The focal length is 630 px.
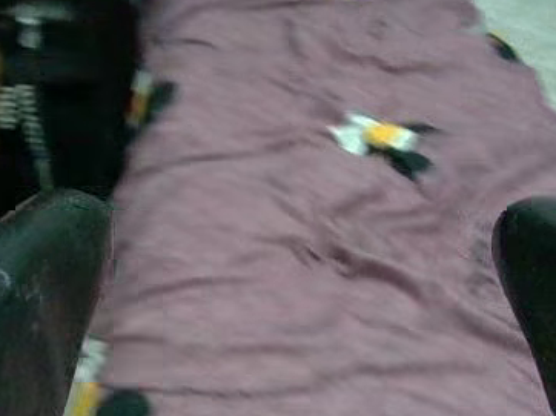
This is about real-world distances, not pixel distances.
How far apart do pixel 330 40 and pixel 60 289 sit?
2.666ft

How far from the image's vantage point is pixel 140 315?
51.6cm

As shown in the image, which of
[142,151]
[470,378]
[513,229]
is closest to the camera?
[513,229]

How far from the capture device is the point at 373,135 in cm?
67.6

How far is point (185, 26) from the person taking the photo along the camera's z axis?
2.983 ft

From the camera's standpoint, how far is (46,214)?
0.274ft

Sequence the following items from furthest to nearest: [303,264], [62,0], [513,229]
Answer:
[62,0]
[303,264]
[513,229]

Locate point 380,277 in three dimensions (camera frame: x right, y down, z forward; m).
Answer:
(0.084, 0.057, 0.520)

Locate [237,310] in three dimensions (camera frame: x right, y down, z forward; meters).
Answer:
(-0.033, 0.082, 0.505)

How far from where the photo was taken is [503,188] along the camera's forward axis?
608 mm

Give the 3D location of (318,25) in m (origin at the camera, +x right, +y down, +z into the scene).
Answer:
(0.058, -0.260, 0.884)

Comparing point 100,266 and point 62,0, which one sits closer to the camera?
point 100,266

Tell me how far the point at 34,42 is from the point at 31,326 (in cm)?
103.9

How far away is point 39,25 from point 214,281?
0.666m

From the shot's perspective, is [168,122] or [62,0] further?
[62,0]

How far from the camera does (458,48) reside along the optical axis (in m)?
0.824

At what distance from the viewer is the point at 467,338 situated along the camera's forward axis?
474 millimetres

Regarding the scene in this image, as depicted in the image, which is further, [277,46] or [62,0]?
[62,0]

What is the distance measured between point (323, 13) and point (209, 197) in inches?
16.97

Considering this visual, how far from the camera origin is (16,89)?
0.969 metres

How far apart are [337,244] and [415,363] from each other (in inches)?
4.96

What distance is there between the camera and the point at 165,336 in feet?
1.604

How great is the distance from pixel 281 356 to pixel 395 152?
0.279 meters
